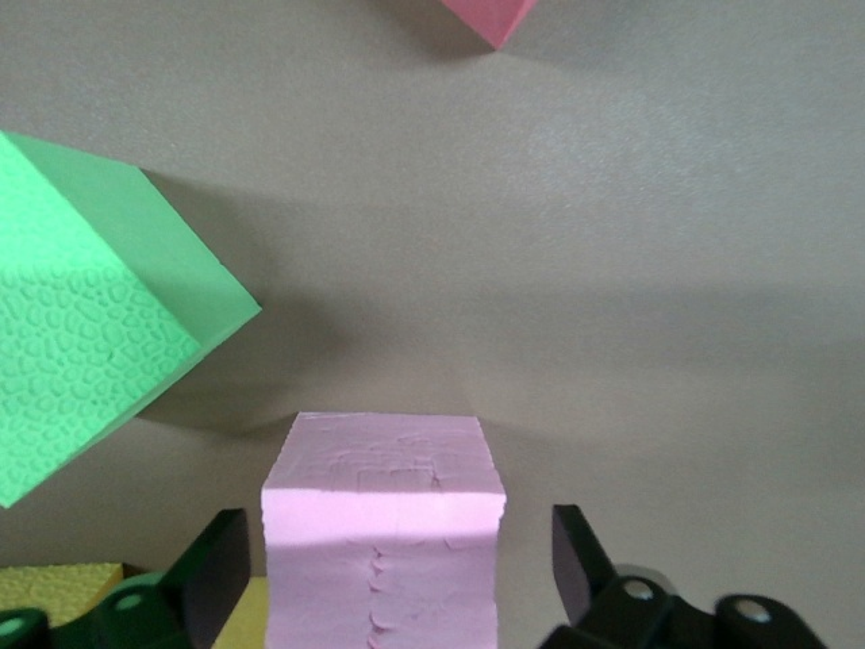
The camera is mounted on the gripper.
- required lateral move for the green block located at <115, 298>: left
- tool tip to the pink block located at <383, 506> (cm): 4.1
